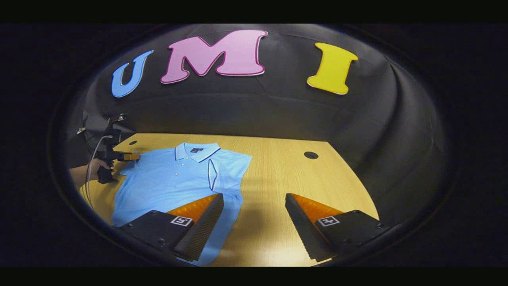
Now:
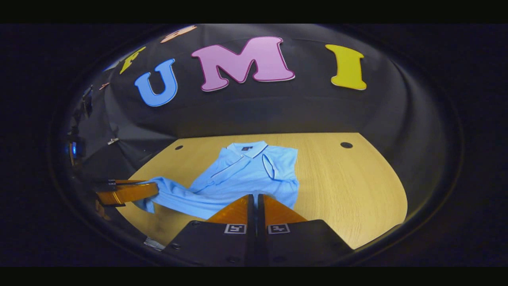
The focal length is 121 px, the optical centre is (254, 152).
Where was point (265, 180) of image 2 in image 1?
[204, 190]
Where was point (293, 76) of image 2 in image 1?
[261, 71]
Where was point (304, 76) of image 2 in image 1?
[277, 73]
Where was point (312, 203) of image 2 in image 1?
[257, 223]
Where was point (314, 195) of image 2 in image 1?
[261, 216]
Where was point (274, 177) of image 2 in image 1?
[213, 188]
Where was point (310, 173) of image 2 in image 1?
[259, 187]
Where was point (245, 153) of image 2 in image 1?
[192, 156]
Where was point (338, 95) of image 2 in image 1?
[311, 97]
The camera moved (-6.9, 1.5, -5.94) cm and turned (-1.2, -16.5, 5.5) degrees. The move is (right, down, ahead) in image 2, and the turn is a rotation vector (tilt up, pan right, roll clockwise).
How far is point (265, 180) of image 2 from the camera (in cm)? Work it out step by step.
Match in image 1: (204, 190)
Lens distortion: too large to triangulate
Depth by eye ≈ 35.6 cm
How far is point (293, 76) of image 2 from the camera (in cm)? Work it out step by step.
Match in image 1: (261, 71)
Lens distortion: too large to triangulate
Depth by eye ≈ 34.3 cm
